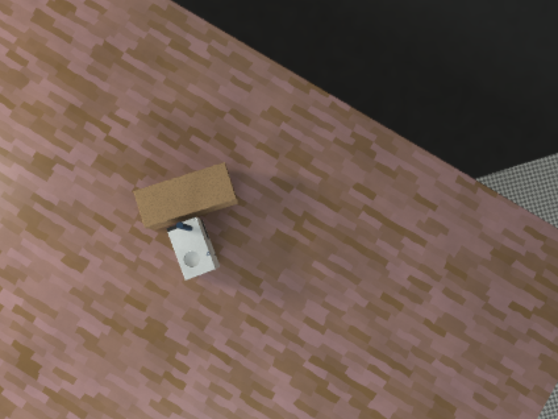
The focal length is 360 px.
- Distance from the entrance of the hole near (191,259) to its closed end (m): 0.004
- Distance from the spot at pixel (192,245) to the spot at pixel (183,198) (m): 0.056
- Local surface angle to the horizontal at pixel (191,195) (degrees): 0
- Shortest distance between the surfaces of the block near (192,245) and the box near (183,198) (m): 0.006
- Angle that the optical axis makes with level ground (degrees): 83
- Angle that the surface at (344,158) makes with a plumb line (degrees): 90
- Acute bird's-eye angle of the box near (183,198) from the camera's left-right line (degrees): 18
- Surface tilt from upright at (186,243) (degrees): 90
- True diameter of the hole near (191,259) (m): 0.018
